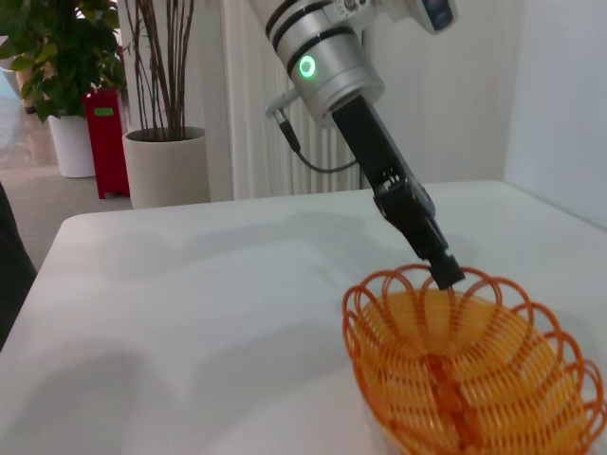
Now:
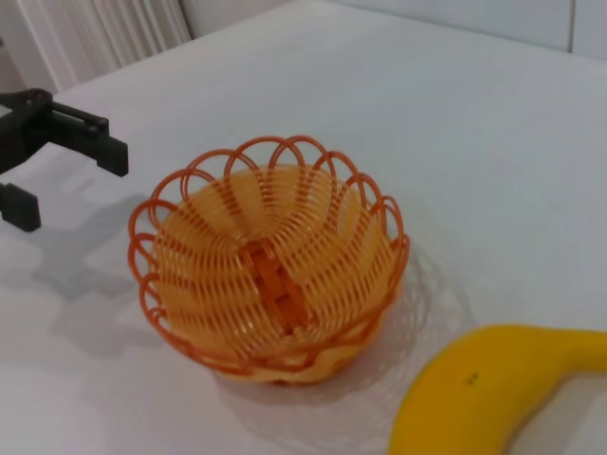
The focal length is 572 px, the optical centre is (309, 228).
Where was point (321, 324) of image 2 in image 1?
[494, 452]
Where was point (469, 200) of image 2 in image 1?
out of view
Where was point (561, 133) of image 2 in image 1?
out of view
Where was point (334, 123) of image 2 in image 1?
[519, 276]
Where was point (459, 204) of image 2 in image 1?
out of view
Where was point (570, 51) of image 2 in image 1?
out of view
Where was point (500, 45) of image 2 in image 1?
out of view
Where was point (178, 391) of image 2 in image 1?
out of view
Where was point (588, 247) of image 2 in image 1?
out of view
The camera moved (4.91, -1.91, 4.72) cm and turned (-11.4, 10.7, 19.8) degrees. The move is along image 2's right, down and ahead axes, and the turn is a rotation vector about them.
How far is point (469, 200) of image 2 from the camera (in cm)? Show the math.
Match in image 1: out of view, so can't triangulate
Depth by eye ≈ 31.6 cm
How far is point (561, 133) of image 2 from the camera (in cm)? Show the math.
Match in image 1: out of view, so can't triangulate
Depth by eye ≈ 35.2 cm
